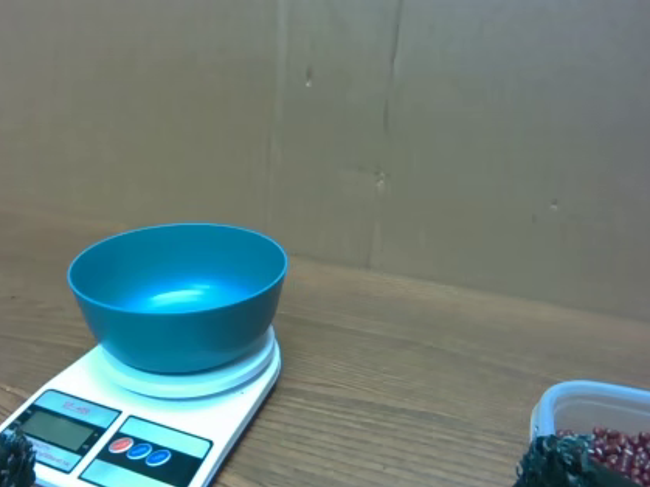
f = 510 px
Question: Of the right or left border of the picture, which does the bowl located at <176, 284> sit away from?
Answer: Right.

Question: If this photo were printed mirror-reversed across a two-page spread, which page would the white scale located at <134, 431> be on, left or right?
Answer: Right.

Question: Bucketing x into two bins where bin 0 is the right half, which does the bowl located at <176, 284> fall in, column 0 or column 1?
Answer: Column 1.

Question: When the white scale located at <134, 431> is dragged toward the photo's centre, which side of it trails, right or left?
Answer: Left.

